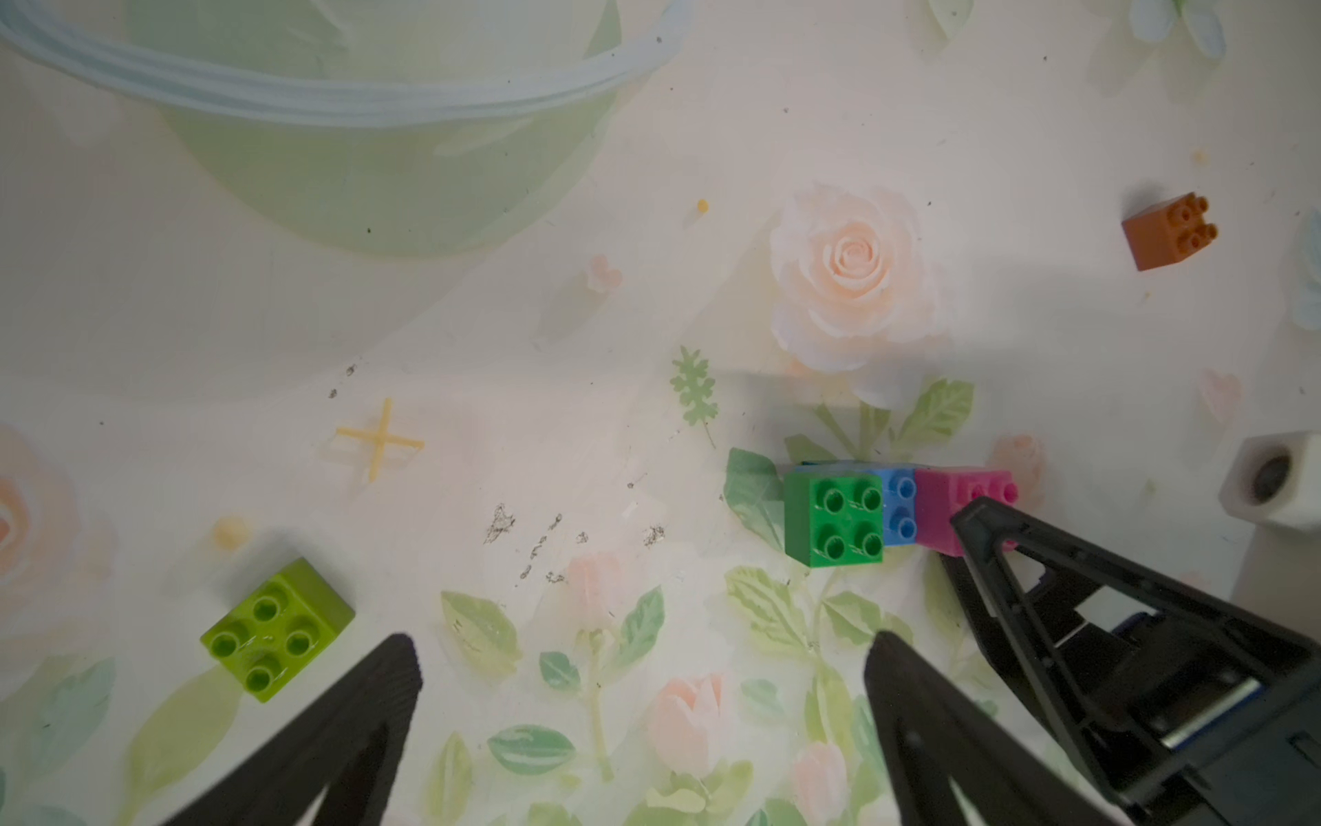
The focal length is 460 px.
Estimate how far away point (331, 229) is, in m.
0.197
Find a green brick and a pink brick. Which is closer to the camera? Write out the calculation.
Green brick: at (282, 626), depth ≈ 17.0 cm
Pink brick: at (947, 486), depth ≈ 19.5 cm
Comparison: 17.0 < 19.5
Closer: green brick
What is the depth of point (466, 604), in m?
0.202
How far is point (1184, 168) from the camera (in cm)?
31.0
